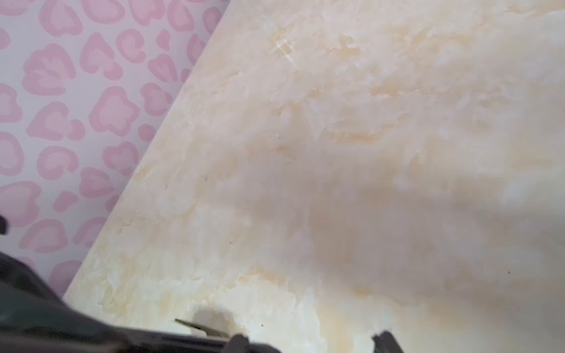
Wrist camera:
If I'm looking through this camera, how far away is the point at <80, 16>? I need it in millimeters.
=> Its depth is about 616 millimeters.
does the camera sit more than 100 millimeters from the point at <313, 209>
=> Yep.
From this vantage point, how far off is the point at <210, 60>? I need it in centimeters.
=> Somewhere near 63.0 centimeters.
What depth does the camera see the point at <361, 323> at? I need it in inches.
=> Roughly 9.3 inches.
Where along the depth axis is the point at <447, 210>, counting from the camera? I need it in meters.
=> The depth is 0.229 meters.
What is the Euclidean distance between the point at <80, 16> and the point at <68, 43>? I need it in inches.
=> Roughly 2.0 inches in a straight line.
